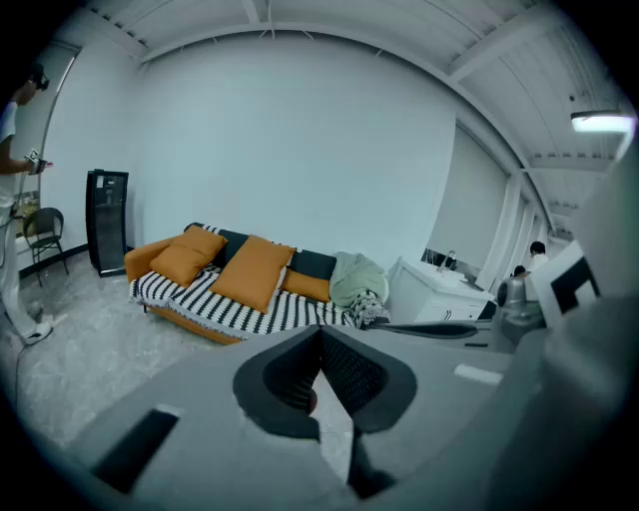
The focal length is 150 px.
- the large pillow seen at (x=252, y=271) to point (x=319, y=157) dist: 96.0 cm.
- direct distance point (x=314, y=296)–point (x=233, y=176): 116.3 cm.
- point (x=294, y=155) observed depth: 102.8 cm.
